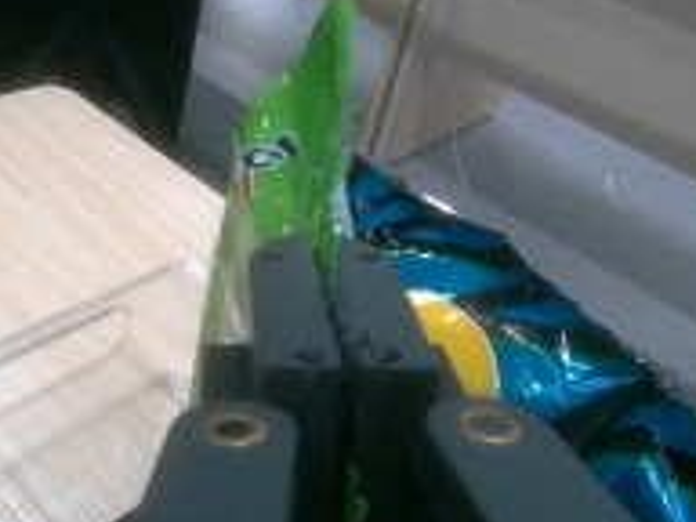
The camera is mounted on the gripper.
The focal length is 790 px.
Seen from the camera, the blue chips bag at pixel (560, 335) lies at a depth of 8.5 in.
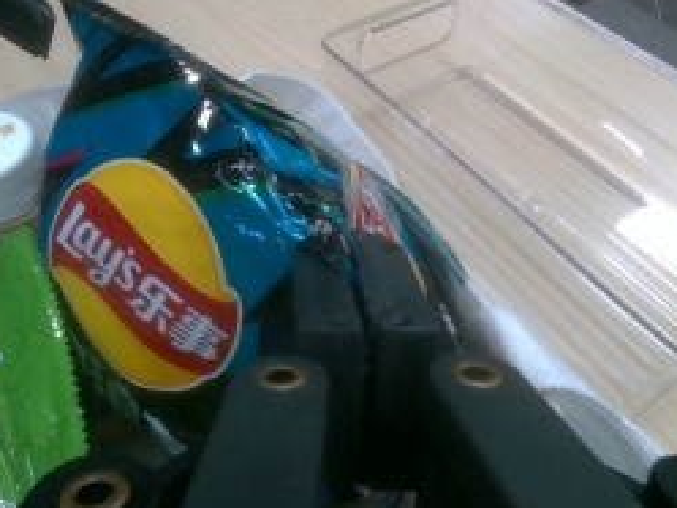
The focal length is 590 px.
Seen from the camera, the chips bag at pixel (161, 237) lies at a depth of 4.5 in.
